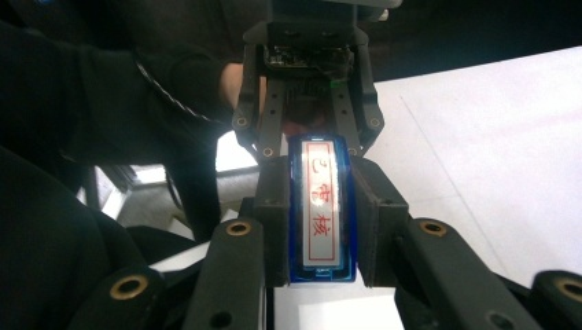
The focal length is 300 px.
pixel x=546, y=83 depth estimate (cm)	41.5
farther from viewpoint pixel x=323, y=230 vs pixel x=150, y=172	pixel x=150, y=172
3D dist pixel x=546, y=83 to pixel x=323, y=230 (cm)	50.5
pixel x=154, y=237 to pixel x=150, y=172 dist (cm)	135.2
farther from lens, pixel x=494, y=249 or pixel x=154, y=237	pixel x=154, y=237
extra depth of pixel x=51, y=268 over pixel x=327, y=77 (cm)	5.8
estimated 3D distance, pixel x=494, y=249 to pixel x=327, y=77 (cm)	22.7
